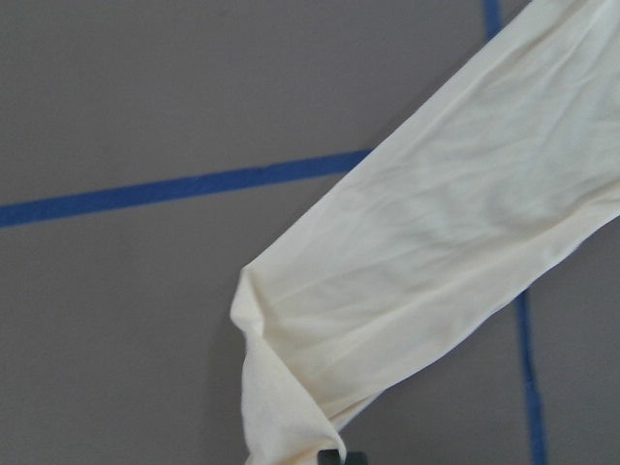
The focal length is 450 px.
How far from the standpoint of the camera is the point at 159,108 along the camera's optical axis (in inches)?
8.67

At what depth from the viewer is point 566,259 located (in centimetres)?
25.5

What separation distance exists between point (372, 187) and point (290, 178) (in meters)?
0.043

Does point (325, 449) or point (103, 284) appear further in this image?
point (103, 284)

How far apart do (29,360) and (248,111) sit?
0.523 ft

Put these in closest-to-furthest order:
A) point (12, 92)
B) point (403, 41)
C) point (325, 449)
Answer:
point (325, 449) → point (12, 92) → point (403, 41)

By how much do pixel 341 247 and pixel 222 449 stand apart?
0.384 ft

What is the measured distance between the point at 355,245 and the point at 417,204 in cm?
3.9

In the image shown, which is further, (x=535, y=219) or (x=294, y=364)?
(x=535, y=219)

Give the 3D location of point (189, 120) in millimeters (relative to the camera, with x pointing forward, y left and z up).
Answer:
(223, 60, 57)

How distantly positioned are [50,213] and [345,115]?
15.2 cm

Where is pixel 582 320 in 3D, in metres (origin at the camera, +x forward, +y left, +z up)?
(0.259, -0.157, -0.049)

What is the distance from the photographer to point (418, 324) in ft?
0.778

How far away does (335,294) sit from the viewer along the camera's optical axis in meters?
0.231

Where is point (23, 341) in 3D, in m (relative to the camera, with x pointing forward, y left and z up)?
(0.212, 0.136, -0.050)

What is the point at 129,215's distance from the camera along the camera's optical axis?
219 mm

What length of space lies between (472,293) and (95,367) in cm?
19.5

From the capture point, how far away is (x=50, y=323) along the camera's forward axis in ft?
0.702

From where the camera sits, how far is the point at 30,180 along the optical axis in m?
0.211

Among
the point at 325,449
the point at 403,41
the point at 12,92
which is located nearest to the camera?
the point at 325,449

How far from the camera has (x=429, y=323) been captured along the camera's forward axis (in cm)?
23.8

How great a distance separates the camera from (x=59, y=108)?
21.3 centimetres
